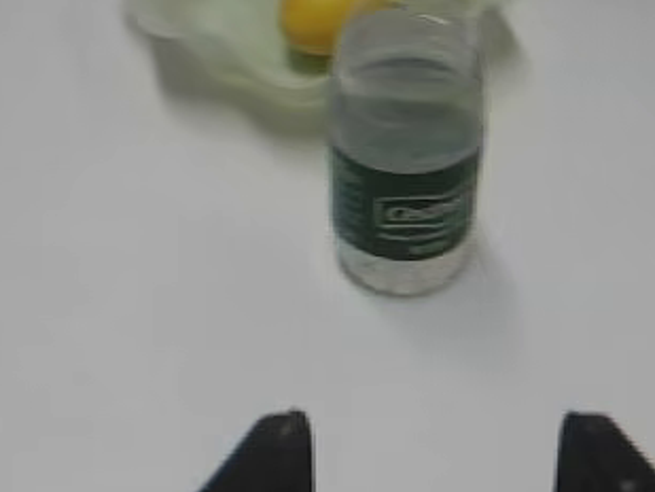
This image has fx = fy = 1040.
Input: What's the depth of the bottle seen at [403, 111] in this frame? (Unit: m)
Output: about 0.369 m
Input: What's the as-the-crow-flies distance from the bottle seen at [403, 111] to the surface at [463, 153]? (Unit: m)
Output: about 0.035 m
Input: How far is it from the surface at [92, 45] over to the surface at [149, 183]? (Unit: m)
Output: about 0.109 m
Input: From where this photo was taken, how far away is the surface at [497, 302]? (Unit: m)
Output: about 0.444 m
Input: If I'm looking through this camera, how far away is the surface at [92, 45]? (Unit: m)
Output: about 0.556 m
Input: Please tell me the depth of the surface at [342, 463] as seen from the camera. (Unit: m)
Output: about 0.393 m
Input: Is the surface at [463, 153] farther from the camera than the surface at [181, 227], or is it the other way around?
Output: the surface at [181, 227]
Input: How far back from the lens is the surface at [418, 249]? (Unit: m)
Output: about 0.420 m
